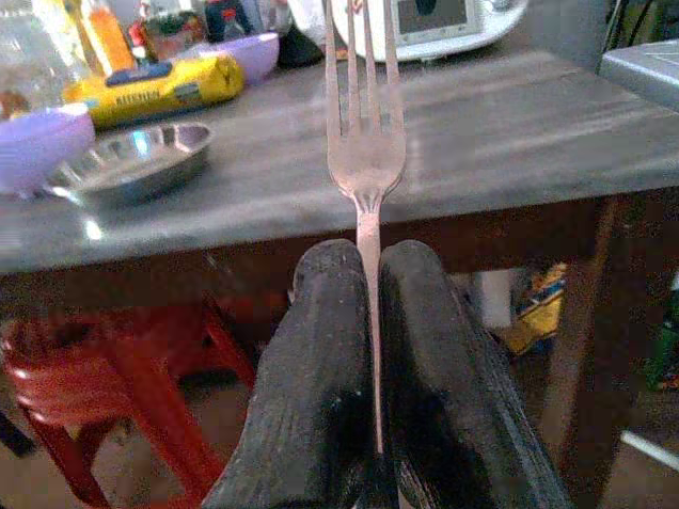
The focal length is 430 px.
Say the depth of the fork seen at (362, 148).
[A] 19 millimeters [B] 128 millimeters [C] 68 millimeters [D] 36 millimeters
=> [B]
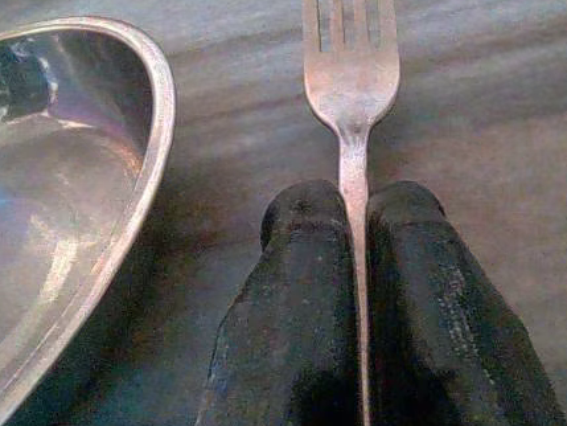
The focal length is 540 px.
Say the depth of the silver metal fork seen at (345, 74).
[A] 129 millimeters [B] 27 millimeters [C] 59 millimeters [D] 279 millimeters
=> [A]
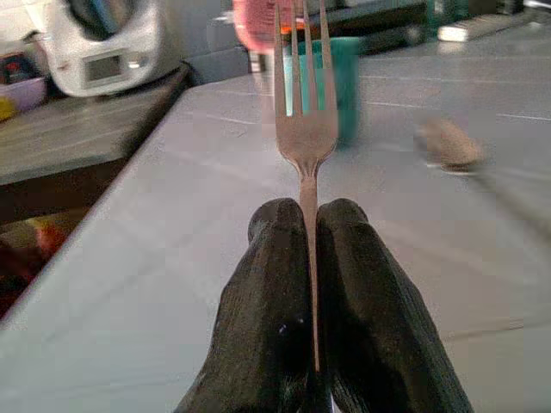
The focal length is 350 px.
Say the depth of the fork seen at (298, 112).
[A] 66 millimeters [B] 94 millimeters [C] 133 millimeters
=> [C]
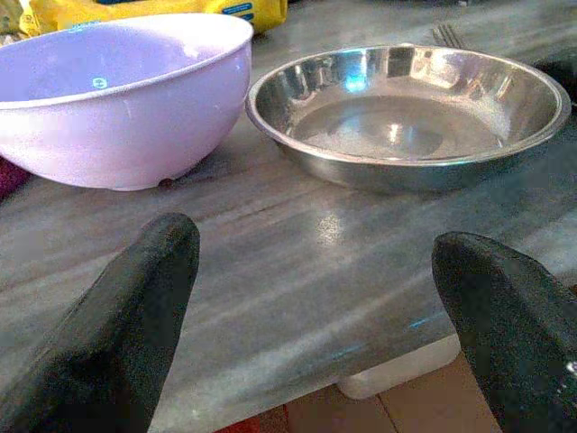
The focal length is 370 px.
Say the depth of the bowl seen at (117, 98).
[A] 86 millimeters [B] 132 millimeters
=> [B]
